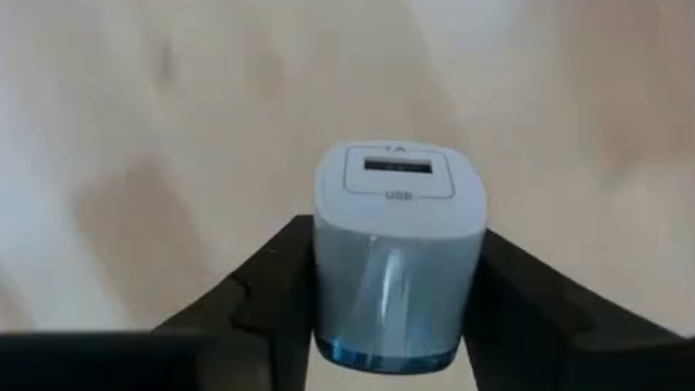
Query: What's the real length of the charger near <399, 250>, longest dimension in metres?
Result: 0.042 m
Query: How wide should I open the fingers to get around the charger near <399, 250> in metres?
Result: 0.027 m
